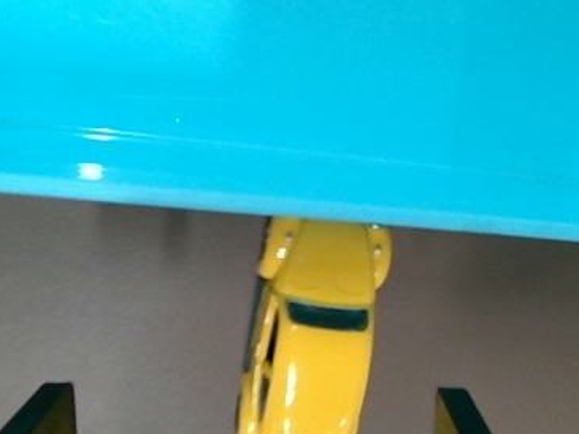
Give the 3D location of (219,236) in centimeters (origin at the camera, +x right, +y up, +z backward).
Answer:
(-2.7, -0.7, -23.8)

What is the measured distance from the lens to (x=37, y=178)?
15.2 cm

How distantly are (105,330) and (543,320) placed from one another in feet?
0.59

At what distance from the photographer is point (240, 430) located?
244 millimetres

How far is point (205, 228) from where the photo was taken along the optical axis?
0.24 meters

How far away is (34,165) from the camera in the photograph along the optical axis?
16.4 centimetres

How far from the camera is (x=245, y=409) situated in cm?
24.2

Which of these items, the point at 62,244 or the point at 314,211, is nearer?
the point at 314,211

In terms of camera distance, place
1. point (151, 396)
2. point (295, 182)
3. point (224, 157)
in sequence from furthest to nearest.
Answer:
1. point (151, 396)
2. point (224, 157)
3. point (295, 182)

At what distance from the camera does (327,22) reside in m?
0.23

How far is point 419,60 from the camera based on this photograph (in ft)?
0.78

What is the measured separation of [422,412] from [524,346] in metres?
0.05

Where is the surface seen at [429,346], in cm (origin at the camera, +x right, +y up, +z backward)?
(5.7, -5.3, -25.5)

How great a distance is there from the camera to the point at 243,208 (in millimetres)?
158

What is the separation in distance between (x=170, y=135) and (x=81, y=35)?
0.05 m

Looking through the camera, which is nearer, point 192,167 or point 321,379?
point 192,167

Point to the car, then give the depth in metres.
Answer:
(308,360), 0.223 metres

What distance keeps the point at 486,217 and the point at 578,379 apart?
134 mm
